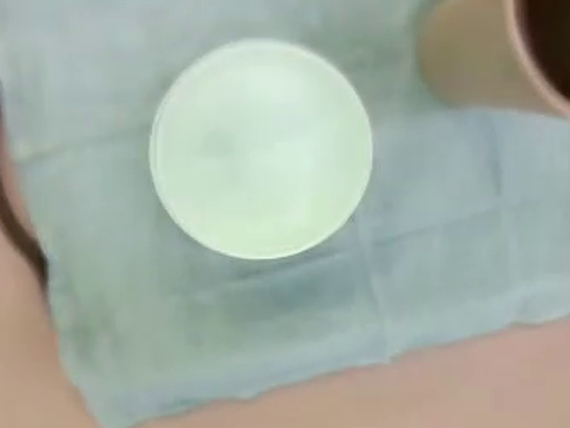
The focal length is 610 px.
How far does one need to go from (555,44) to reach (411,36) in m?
0.091

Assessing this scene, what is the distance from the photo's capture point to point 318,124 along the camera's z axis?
338 millimetres

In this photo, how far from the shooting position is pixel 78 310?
1.213 feet

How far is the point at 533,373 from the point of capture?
1.351ft

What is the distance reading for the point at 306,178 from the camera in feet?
1.123

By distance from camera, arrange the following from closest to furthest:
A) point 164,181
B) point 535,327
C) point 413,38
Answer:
point 164,181 → point 413,38 → point 535,327

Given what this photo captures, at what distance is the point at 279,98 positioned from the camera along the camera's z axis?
1.097 feet

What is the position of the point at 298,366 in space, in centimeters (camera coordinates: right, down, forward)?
(0.9, 9.9, 39.1)

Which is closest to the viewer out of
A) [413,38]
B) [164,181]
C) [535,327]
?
[164,181]

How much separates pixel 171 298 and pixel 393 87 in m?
0.190

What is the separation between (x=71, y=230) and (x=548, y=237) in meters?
0.307

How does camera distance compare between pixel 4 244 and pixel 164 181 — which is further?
pixel 4 244

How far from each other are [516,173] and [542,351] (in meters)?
0.133

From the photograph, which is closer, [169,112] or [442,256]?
[169,112]

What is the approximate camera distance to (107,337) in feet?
1.226

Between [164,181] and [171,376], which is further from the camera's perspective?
[171,376]

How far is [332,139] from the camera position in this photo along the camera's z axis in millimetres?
337

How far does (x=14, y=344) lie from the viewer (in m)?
0.388

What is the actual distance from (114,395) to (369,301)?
0.179 metres

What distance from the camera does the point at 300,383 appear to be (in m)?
0.403

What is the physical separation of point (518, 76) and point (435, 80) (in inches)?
4.88

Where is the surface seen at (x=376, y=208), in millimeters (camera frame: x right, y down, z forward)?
(57, -4, 382)

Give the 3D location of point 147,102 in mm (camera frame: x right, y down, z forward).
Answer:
(-82, -68, 360)
